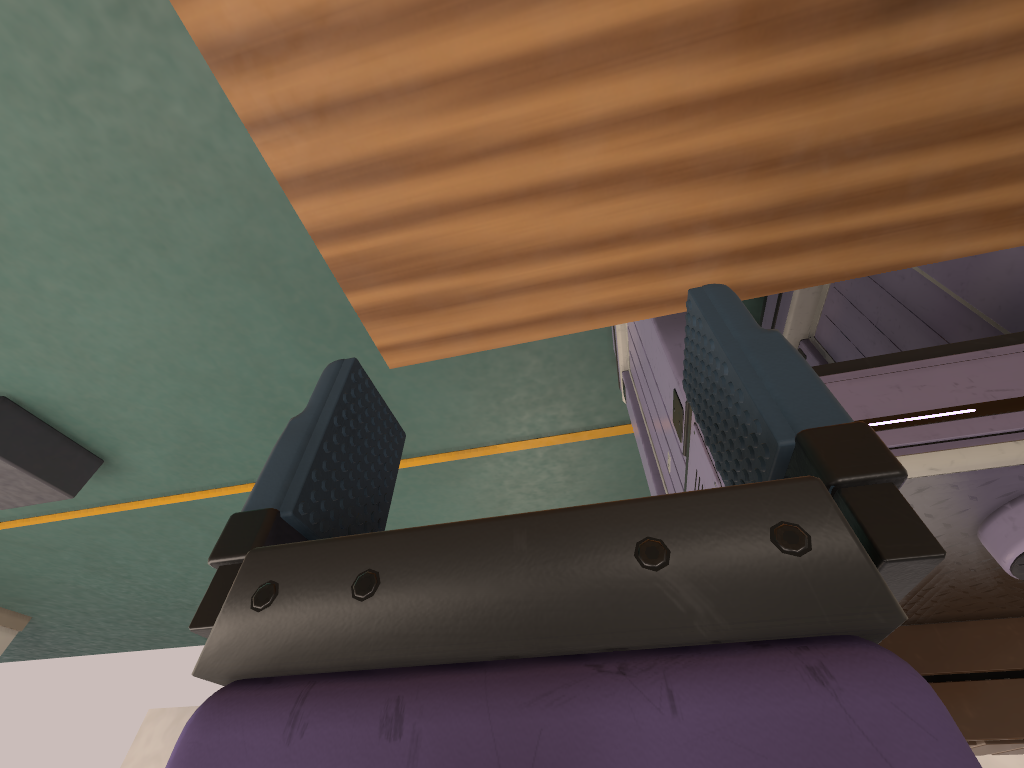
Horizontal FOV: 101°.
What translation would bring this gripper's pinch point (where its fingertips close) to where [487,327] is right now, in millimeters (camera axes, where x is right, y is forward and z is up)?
(-33, 372, 64)

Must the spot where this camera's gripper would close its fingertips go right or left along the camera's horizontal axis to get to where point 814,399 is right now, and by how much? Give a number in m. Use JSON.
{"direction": "right", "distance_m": 0.051}

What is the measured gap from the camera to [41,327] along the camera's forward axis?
143.0 cm

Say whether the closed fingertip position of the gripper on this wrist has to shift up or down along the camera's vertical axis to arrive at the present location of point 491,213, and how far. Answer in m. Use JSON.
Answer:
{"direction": "up", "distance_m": 0.162}

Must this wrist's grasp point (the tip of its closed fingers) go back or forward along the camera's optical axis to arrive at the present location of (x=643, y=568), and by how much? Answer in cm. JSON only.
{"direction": "back", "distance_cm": 7.4}

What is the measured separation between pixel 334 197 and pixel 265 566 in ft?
1.33

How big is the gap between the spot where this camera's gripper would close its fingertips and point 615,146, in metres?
0.33

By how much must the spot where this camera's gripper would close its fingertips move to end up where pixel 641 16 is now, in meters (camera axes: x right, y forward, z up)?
(0.091, 0.179, 0.266)

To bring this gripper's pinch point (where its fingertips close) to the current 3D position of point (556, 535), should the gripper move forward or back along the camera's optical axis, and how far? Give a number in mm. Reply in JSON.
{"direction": "back", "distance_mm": 68}

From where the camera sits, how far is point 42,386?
1.62m

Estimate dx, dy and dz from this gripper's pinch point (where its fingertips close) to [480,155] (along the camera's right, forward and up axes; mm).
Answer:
(-32, 243, 199)

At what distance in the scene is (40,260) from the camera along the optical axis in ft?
4.13

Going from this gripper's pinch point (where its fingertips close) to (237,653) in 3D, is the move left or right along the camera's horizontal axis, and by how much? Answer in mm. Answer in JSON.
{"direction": "left", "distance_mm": 45}

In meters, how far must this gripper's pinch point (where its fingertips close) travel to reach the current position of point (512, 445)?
1.76

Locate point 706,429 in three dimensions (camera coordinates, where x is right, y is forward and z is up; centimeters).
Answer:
(5.3, 11.4, -1.2)

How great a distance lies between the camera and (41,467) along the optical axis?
5.648 ft

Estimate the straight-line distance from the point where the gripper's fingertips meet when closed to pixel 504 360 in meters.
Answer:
1.41

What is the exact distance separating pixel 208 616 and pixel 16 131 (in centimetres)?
162.9

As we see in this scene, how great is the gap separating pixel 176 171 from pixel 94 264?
1.537 feet

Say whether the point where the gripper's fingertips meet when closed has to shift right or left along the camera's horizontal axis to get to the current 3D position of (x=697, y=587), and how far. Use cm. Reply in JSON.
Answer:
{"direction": "right", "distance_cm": 2.0}
